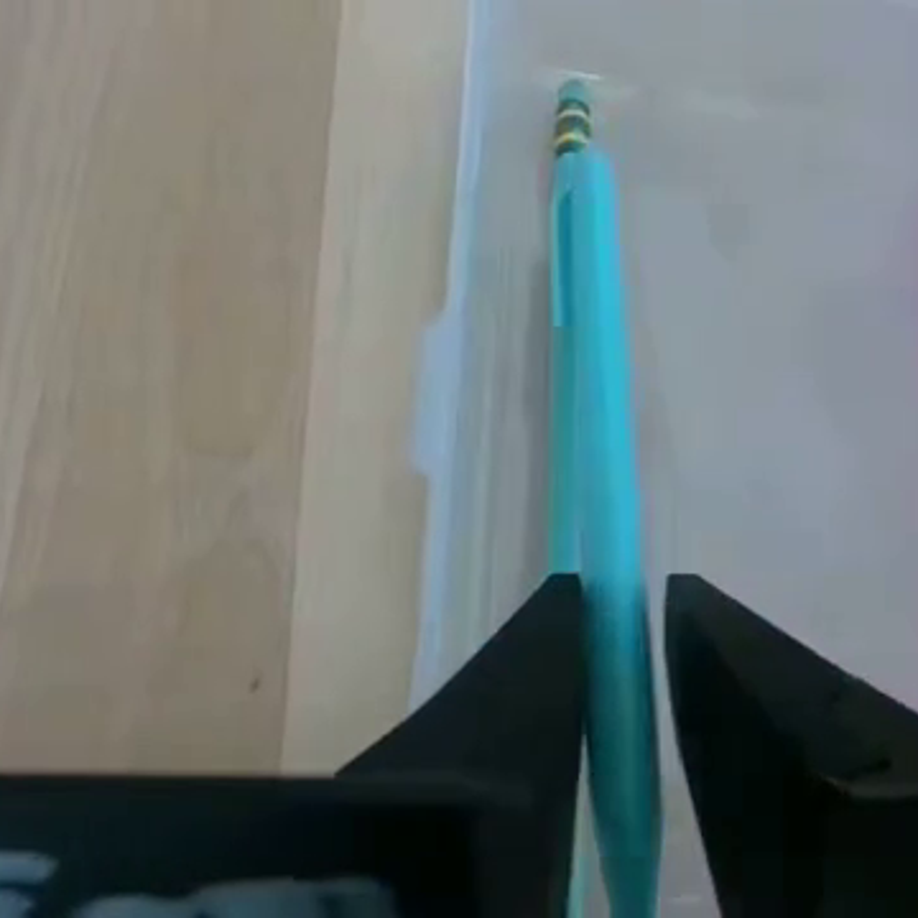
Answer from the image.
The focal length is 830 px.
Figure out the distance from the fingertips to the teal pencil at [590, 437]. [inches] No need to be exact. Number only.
1
